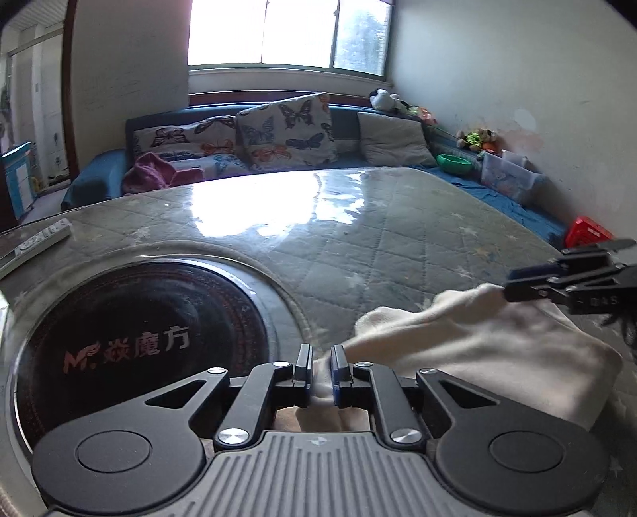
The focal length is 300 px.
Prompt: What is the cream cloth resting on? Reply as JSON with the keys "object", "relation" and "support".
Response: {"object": "cream cloth", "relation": "on", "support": "table"}

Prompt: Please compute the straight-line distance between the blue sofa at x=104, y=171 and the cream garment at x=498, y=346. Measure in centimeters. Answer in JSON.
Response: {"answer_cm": 136.6}

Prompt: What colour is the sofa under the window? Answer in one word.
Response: Blue

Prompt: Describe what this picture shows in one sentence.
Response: A black robot gripper reaches toward a crumpled piece of fabric on a covered table with a round cooking plate set into it, while a sofa with cushions and some toys sit below a window behind.

